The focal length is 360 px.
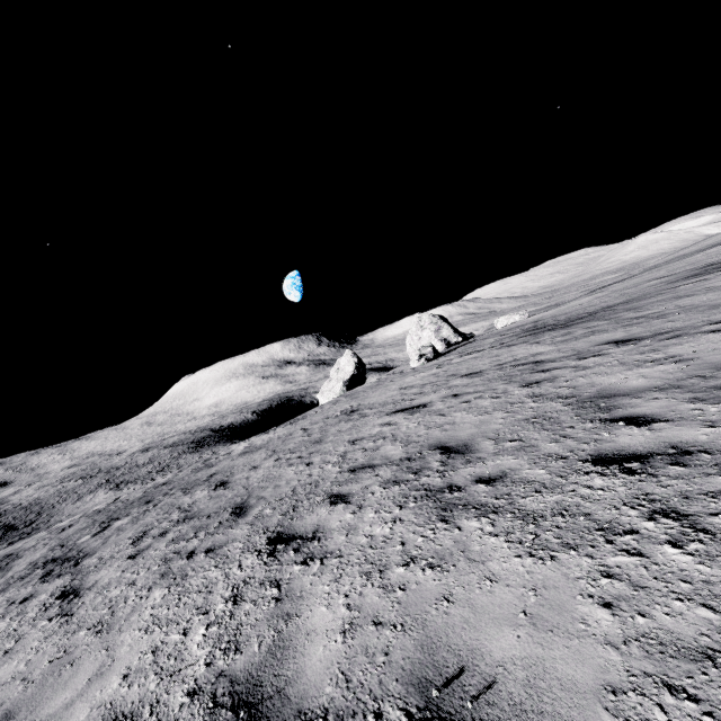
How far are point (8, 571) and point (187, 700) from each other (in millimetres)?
10664

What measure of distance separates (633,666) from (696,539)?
117 cm

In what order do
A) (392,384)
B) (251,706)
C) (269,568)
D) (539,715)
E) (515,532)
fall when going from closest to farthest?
(539,715) → (251,706) → (515,532) → (269,568) → (392,384)

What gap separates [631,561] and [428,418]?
5.61 meters

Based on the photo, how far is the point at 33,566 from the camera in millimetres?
8930

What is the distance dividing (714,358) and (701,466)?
11.0 feet

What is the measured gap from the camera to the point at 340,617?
9.98 ft

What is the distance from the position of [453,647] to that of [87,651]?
13.6 ft

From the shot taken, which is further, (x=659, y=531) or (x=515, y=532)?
(x=515, y=532)

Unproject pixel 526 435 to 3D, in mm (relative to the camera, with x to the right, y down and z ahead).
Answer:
(2400, 1082, 5207)

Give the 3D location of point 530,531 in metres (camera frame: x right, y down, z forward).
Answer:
(1.51, 1.52, 3.21)

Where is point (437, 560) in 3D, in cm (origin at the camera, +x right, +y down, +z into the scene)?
(70, 182, 328)

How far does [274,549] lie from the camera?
4.64m

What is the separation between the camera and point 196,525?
685 centimetres

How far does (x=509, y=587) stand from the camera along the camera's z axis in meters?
2.70

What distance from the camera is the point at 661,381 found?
538 cm

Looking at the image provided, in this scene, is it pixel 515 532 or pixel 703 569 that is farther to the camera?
pixel 515 532

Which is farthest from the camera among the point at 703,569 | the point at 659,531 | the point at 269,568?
the point at 269,568

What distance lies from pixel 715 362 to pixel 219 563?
766cm

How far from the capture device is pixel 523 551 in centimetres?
300

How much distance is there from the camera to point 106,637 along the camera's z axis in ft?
13.5

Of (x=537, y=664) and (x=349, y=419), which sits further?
(x=349, y=419)

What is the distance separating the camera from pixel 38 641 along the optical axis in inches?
180
